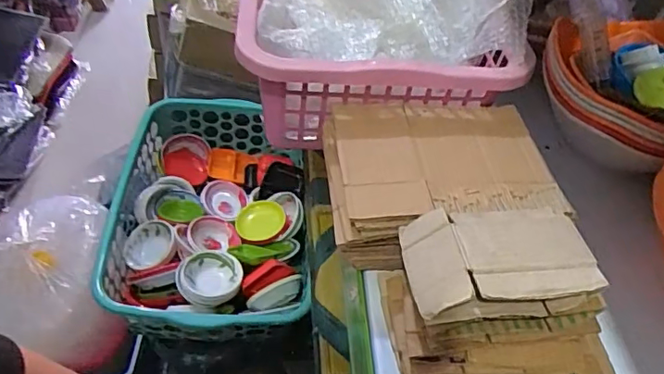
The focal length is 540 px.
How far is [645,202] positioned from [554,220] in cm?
23.4

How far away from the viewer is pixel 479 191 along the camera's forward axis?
0.489 m

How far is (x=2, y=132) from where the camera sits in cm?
186.6

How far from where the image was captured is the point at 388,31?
60.2 centimetres

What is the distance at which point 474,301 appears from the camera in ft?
1.300

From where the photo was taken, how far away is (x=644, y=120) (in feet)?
1.873

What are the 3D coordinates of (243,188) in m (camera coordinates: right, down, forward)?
(-0.174, 0.003, 1.048)

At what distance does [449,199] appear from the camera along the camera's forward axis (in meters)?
0.480

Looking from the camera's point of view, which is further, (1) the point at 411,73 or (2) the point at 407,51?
(2) the point at 407,51

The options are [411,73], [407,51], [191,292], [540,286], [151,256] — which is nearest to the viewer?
[540,286]

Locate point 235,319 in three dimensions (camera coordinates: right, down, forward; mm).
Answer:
(-134, 184, 744)

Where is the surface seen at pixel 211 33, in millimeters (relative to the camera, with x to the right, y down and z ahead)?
(-224, -286, 995)

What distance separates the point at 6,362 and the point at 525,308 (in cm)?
35.7

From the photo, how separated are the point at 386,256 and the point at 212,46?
0.669m

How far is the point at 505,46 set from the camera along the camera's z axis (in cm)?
54.4

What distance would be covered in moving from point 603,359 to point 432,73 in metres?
0.303

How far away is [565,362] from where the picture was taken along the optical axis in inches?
17.42

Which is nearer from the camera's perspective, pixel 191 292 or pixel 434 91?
pixel 434 91

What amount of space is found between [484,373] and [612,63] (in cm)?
41.7

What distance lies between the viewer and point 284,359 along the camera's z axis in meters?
0.908

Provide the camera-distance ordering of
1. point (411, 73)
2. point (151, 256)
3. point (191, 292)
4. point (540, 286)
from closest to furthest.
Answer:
point (540, 286) → point (411, 73) → point (191, 292) → point (151, 256)

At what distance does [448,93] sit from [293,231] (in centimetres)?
42.4
